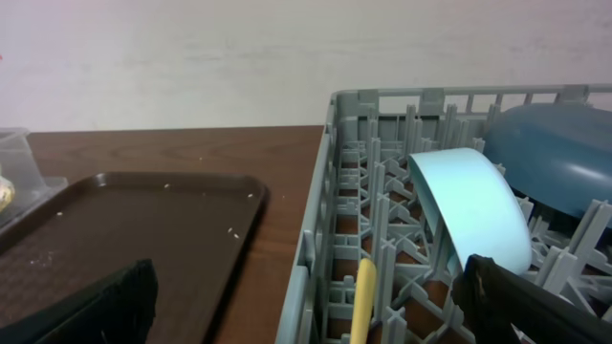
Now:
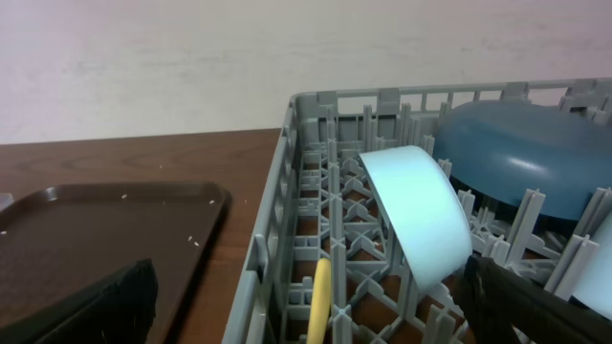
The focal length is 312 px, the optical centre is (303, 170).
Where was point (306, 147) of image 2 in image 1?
[344, 145]
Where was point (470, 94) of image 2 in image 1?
[522, 96]
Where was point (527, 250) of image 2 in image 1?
[586, 266]
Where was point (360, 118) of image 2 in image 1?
[402, 117]
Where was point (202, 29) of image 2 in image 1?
[245, 25]
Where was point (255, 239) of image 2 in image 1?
[304, 235]
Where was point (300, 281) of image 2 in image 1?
[341, 279]
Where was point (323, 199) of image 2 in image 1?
[363, 198]
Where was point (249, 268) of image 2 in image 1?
[299, 263]
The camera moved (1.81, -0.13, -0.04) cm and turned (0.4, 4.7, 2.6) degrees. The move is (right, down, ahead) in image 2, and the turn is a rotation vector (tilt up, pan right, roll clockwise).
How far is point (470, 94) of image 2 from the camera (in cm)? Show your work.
Same point in image 1: (522, 96)
Lens distortion: small
With the camera's turn undone = (522, 96) rotated by (-0.4, -4.7, -2.6) degrees = (482, 93)
Parallax in x = 482 - 470 = 12 px
Pixels from centre = 482 - 303 = 179 px
Depth = (focal length × move right - pixels from centre × move ahead) / parallax = (312 × 1.81 - 179 × (-0.04)) / 12 = (564.72 - (-7.16)) / 12 = 571.88 / 12 = 47.7 cm
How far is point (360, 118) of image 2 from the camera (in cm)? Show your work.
Same point in image 1: (402, 117)
Lens distortion: small
With the camera's turn undone = (402, 117) rotated by (-0.4, -4.7, -2.6) degrees = (372, 117)
Parallax in x = 372 - 360 = 12 px
Pixels from centre = 372 - 303 = 69 px
Depth = (focal length × move right - pixels from centre × move ahead) / parallax = (312 × 1.81 - 69 × (-0.04)) / 12 = (564.72 - (-2.76)) / 12 = 567.48 / 12 = 47.3 cm
